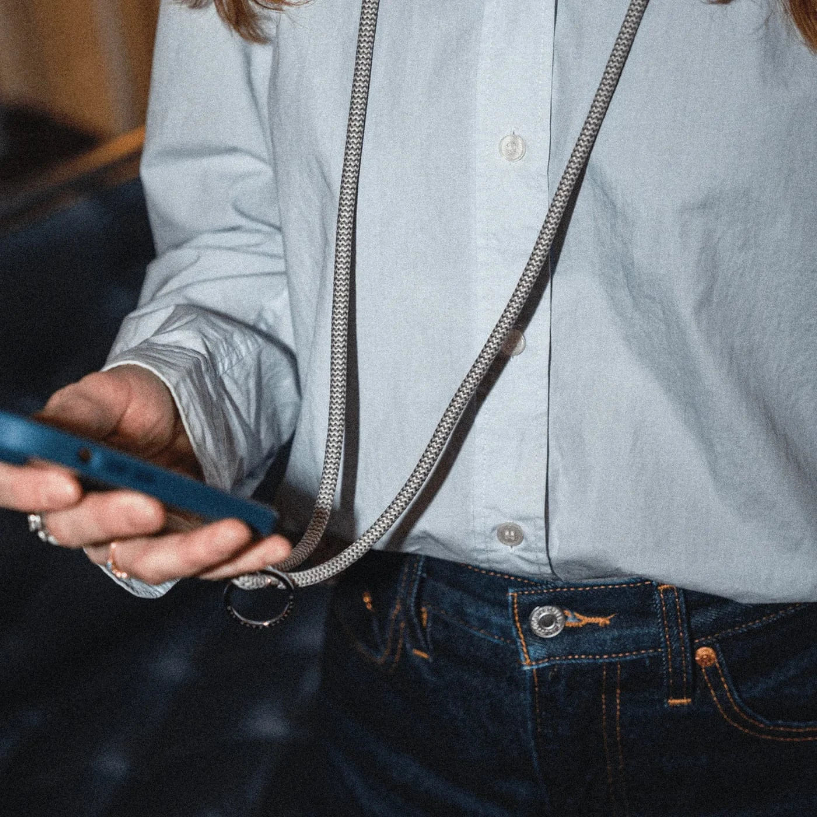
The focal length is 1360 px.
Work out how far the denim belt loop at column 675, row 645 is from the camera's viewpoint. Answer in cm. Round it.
62 centimetres.

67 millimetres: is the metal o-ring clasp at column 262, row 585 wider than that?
No.

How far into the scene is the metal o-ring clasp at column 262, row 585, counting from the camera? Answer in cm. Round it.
59 centimetres.

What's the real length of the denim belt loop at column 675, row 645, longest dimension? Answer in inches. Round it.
2 inches.

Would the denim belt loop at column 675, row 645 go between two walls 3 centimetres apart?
Yes.

